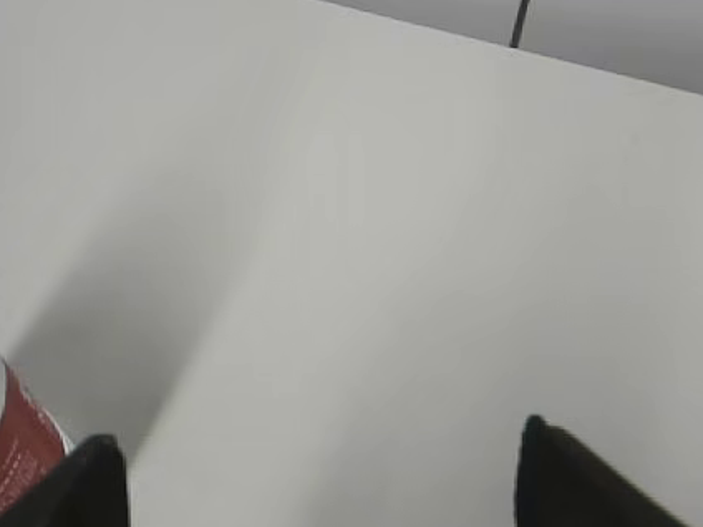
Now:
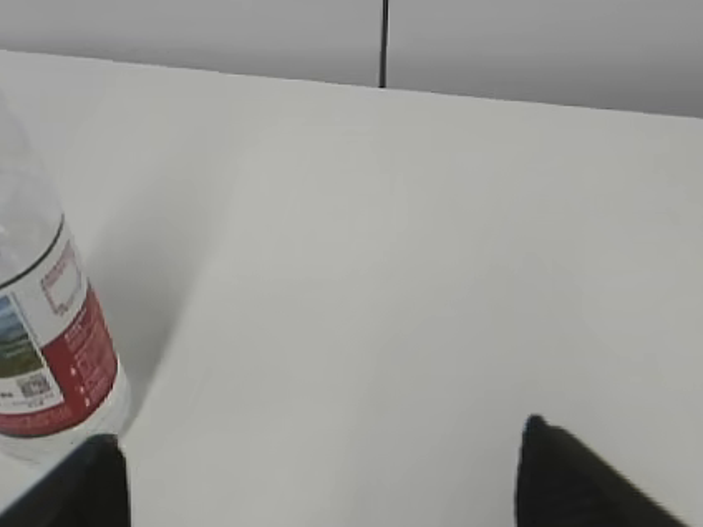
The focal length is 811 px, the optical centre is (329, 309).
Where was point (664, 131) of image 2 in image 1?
out of view
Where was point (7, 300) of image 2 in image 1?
out of view
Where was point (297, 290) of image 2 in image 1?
[347, 356]
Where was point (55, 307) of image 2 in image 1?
out of view
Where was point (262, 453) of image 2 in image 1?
out of view
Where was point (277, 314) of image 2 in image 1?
[314, 390]
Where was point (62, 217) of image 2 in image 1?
out of view
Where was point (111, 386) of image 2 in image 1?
hidden
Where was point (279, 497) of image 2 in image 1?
out of view
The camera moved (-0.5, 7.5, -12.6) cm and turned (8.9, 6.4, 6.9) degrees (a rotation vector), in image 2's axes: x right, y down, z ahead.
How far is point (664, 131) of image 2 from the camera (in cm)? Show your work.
Match in image 1: out of view, so can't triangulate
Depth by eye ≈ 50.9 cm
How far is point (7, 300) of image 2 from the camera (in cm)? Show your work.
Match in image 1: out of view, so can't triangulate
Depth by eye ≈ 26.7 cm
